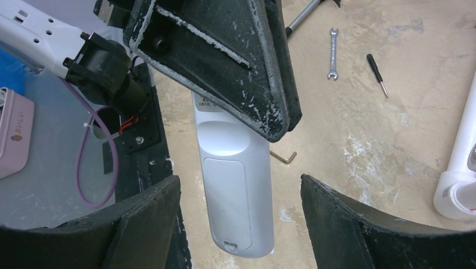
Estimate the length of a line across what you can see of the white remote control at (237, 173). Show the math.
Actual size ≈ 3.8 cm
Edge pixels: (203, 178), (270, 169)
Size in the image = sqrt((270 - 203)^2 + (178 - 169)^2) = 68 px
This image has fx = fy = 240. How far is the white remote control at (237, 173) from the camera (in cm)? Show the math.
Distance from the camera = focal length * actual size / size in the image = 240 * 3.8 / 68 = 13.4 cm
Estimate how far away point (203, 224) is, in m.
0.346
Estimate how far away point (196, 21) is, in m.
0.109
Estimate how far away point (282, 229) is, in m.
0.317
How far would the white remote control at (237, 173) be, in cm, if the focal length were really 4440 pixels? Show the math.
Distance from the camera = focal length * actual size / size in the image = 4440 * 3.8 / 68 = 248.1 cm
